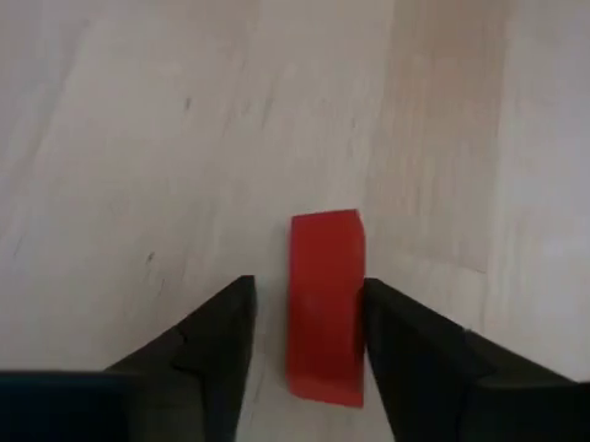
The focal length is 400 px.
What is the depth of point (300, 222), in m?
0.111
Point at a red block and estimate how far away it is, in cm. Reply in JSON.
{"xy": [326, 305], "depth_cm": 10.2}
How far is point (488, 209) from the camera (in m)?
0.133
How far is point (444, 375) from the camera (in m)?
0.064
